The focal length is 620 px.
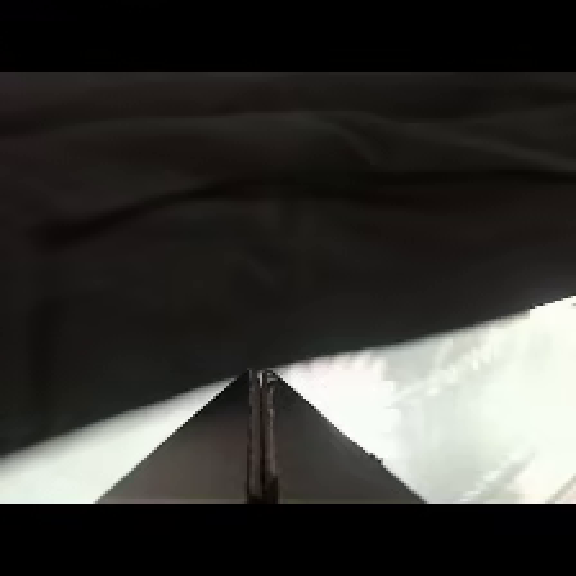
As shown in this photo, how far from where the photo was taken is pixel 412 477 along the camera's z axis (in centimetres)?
41.8

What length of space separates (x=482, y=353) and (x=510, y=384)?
50 millimetres

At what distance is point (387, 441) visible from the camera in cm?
39.9

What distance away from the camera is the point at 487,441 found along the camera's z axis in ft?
1.548

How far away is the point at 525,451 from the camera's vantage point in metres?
0.503

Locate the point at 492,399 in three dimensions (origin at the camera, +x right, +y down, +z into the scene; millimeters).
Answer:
(171, 78, 471)

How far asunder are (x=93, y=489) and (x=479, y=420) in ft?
0.990

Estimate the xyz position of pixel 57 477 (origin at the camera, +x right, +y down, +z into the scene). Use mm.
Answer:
(-91, 77, 266)

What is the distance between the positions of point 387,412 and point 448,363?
0.220ft

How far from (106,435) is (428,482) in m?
0.247

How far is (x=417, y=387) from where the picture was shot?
414mm

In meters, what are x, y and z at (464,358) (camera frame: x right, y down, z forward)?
(0.140, 0.043, 0.441)

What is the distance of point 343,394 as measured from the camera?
0.369m

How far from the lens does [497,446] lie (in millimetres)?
480

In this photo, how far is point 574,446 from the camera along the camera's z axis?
542 millimetres

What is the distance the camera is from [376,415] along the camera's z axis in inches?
15.33
